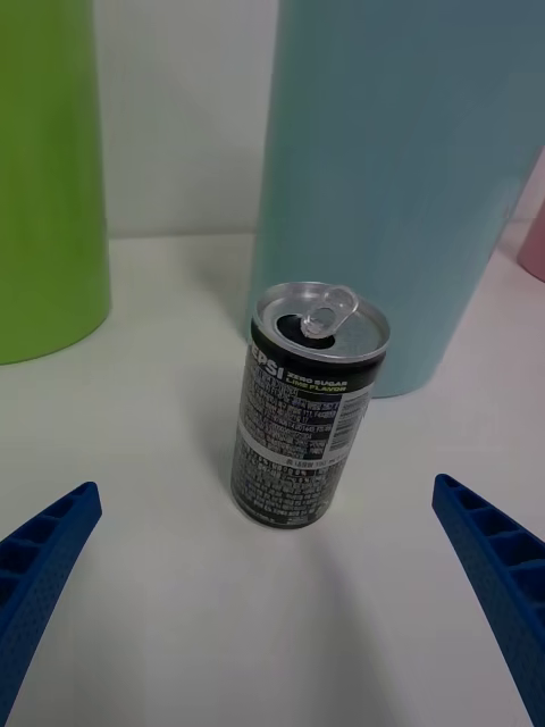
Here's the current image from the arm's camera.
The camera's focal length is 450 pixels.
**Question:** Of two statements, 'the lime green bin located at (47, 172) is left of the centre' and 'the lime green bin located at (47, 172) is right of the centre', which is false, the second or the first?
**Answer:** the second

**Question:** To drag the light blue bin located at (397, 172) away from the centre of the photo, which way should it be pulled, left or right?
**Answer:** right

